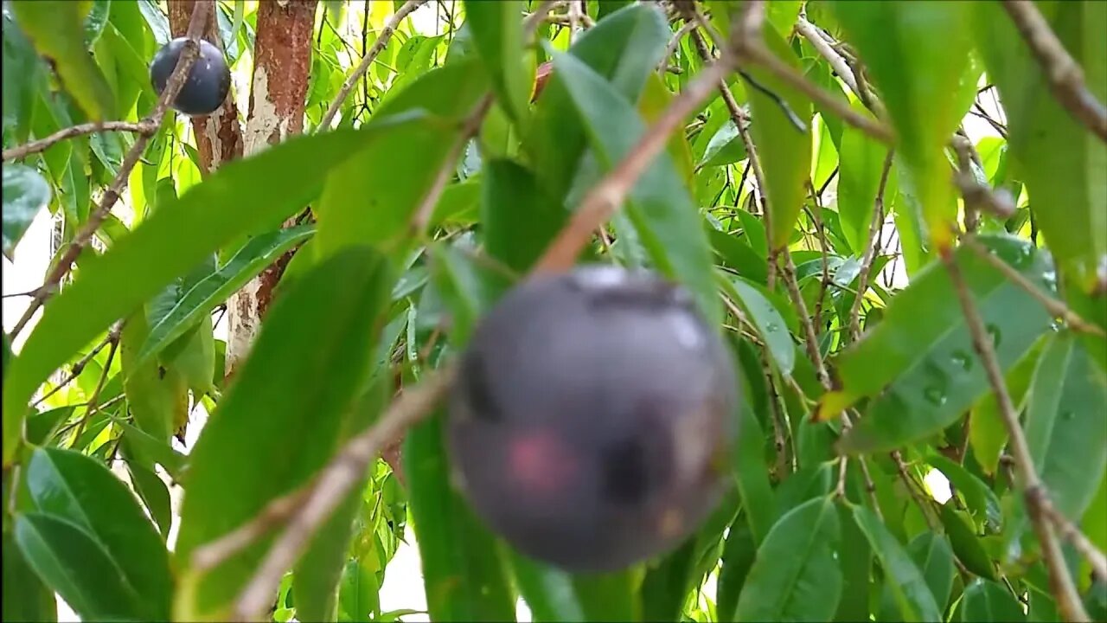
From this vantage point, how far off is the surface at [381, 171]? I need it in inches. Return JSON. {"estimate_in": 7}
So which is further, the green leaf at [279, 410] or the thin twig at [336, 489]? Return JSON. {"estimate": "green leaf"}
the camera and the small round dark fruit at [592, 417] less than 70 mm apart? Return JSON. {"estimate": false}
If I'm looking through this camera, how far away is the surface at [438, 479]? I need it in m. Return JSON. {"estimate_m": 0.19}
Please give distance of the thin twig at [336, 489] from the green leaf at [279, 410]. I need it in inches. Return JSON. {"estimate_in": 2}
